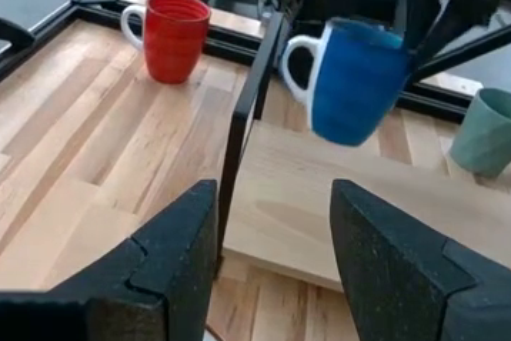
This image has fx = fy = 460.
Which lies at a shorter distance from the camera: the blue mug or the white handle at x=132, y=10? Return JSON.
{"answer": "blue mug"}
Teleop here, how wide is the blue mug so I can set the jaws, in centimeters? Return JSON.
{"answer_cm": 11.5}
